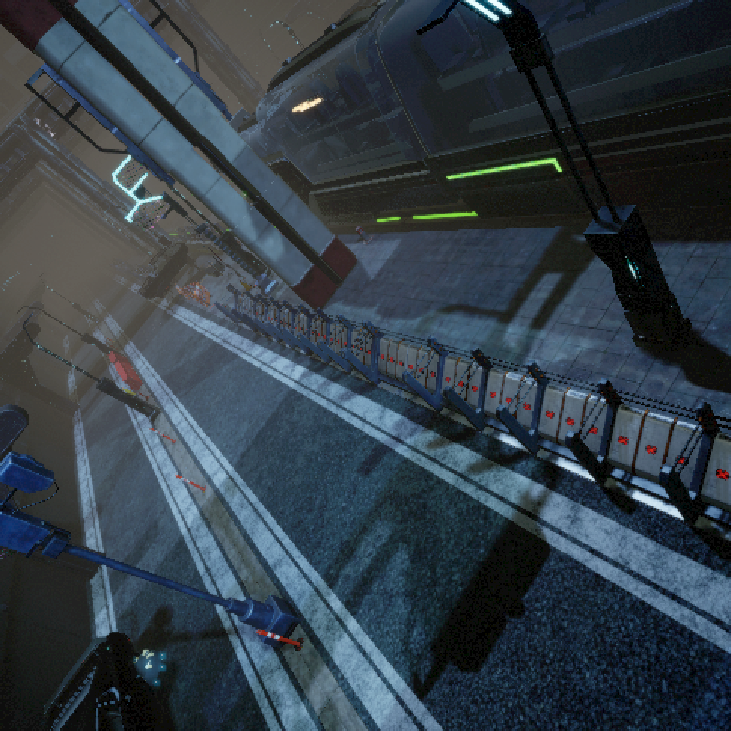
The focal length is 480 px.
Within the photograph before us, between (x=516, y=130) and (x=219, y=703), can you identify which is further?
(x=516, y=130)

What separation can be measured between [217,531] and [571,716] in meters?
9.37

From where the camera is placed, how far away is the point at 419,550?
7972mm

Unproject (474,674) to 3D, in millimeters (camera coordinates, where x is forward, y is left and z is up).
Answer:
(6232, -1469, -4163)

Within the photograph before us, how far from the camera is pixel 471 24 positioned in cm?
1024

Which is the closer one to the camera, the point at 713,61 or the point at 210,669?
the point at 713,61

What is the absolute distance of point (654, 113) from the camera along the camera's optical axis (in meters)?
7.35

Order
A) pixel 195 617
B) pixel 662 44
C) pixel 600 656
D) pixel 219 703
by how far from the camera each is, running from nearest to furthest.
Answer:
pixel 600 656 → pixel 662 44 → pixel 219 703 → pixel 195 617

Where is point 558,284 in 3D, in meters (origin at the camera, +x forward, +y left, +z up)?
(9.55, -3.88, 1.61)

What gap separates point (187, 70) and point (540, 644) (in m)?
14.9

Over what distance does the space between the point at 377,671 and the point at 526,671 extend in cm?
243

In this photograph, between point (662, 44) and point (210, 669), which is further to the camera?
point (210, 669)

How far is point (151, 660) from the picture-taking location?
361 inches

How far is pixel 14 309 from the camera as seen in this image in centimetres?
5279

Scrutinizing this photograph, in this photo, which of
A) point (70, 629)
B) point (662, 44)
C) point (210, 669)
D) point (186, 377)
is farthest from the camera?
point (186, 377)

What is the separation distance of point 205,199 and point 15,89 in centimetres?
6917

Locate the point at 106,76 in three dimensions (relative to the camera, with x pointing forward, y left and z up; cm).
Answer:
(1194, 602, 674)

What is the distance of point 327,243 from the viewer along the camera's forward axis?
1563cm

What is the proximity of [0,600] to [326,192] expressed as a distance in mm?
14751

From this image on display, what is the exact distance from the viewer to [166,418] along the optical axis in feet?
64.6

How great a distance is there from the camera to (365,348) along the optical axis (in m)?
11.8

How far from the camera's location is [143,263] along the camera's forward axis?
162ft

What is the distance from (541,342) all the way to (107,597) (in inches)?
551
